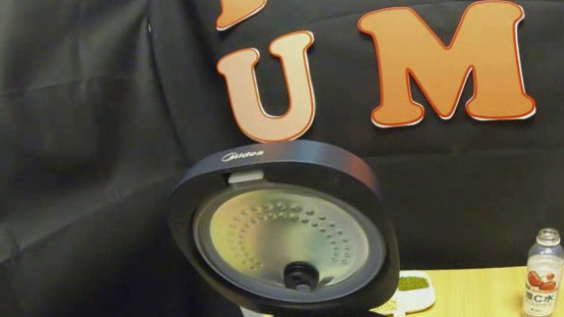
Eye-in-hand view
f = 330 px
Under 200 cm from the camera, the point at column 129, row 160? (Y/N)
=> Y
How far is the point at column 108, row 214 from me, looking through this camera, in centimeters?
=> 77.7 cm
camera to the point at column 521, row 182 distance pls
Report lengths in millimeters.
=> 561 mm
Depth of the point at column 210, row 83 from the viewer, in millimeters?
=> 987 mm
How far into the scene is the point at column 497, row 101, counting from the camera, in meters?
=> 0.552 m
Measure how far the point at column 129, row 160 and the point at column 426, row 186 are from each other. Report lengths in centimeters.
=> 80.8 cm
